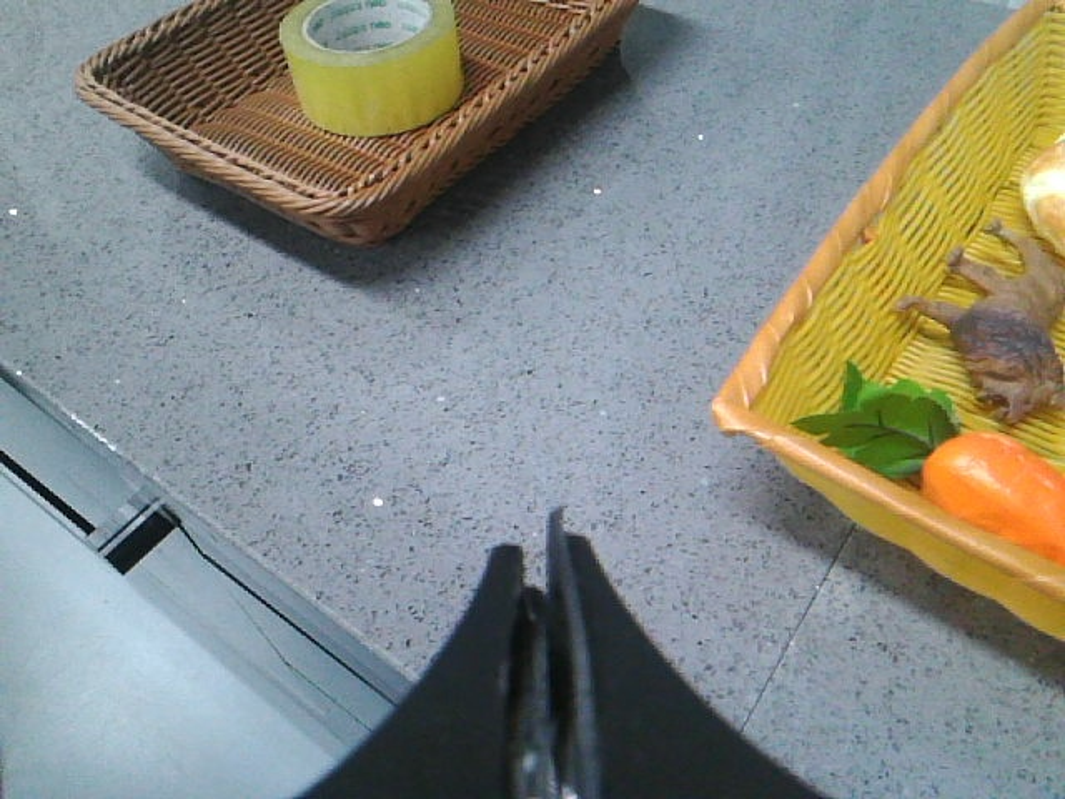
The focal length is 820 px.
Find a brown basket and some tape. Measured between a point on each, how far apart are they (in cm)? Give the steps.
Brown basket: pixel (197, 82), depth ~ 54.9 cm
Tape: pixel (375, 65), depth ~ 48.9 cm
Gap across the image ~ 12.9 cm
Depth gap = 54.9 - 48.9 = 6.0 cm
Straight-line distance = sqrt(gap across the image**2 + depth gap**2) = sqrt(12.9**2 + 6.0**2) = 14.2 cm
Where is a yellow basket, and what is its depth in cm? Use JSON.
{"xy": [949, 178], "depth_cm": 42.8}
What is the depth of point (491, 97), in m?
0.454
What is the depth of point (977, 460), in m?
0.306
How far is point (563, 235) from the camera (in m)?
0.477
